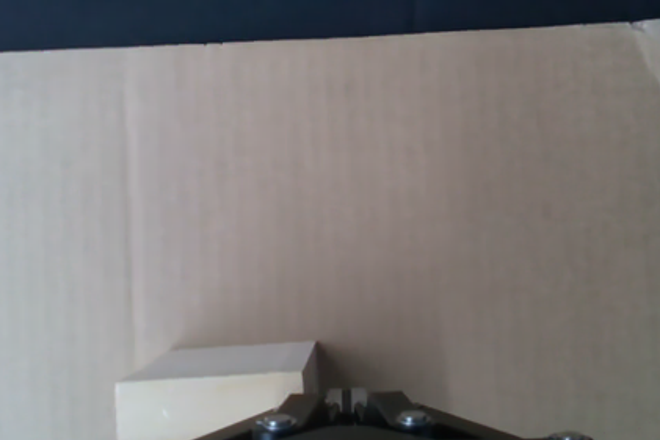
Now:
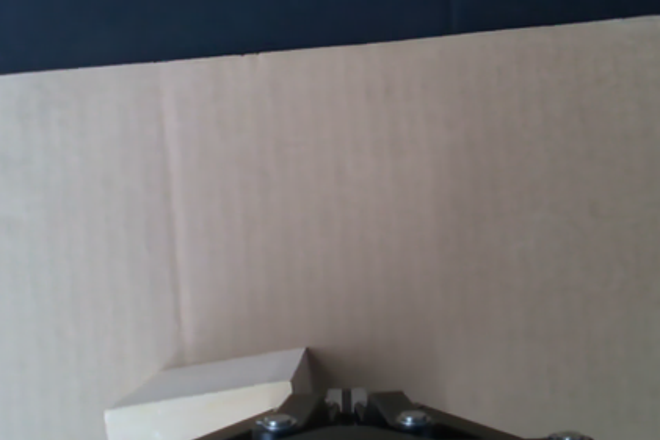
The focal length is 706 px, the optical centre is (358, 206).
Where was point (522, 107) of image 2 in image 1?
[481, 108]
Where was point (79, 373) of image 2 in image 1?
[29, 352]
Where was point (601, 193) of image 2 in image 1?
[555, 196]
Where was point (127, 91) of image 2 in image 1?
[90, 75]
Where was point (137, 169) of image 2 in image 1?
[96, 153]
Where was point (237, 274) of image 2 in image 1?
[190, 262]
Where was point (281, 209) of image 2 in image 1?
[237, 198]
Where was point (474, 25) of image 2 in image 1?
[437, 25]
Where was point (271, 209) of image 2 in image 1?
[228, 198]
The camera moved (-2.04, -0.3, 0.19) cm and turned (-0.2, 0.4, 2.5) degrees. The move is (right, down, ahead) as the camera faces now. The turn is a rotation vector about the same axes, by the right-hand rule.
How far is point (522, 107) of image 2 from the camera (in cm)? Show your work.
In image 1: (481, 108)
Lens distortion: small
Without the rotation = (481, 108) rotated by (0.2, -0.4, -2.5) degrees = (472, 100)
Shift in x = 472 - 522 = -50 px
Pixels from centre = 472 - 358 = 114 px
Depth = (focal length * move right - pixels from centre * move ahead) / shift = (706 * (-2.04) - 114 * 0.19) / (-50) = (-1440.24 - 21.66) / (-50) = -1461.9 / (-50) = 29.2 cm
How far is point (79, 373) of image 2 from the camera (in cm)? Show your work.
In image 1: (29, 352)
Lens distortion: small
Without the rotation = (29, 352) rotated by (0.2, -0.4, -2.5) degrees = (30, 364)
Shift in x = 30 - 79 = -49 px
Pixels from centre = 30 - 358 = -328 px
Depth = (focal length * move right - pixels from centre * move ahead) / shift = (706 * (-2.04) - (-328) * 0.19) / (-49) = (-1440.24 - (-62.32)) / (-49) = -1377.92 / (-49) = 28.1 cm
